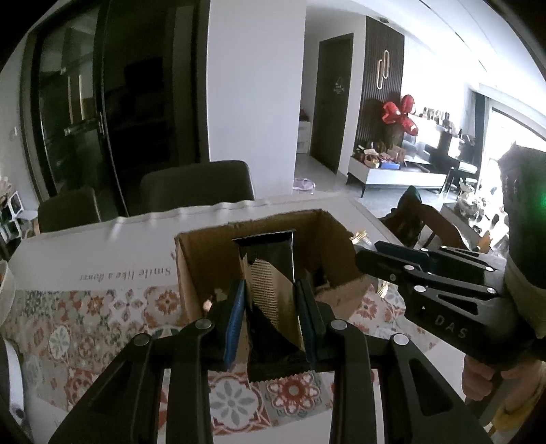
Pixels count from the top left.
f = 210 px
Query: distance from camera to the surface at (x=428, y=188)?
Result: 2.67 m
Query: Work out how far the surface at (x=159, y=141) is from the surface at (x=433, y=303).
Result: 1.60 m
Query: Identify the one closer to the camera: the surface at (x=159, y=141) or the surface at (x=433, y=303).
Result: the surface at (x=433, y=303)
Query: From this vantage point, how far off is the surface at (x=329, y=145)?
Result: 2.89 m
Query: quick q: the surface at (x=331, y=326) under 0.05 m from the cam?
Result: no
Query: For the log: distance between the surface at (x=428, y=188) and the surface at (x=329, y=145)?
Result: 1.82 m
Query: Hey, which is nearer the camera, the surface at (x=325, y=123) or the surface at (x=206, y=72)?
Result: the surface at (x=206, y=72)
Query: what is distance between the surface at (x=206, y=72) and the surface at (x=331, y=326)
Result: 1.33 m
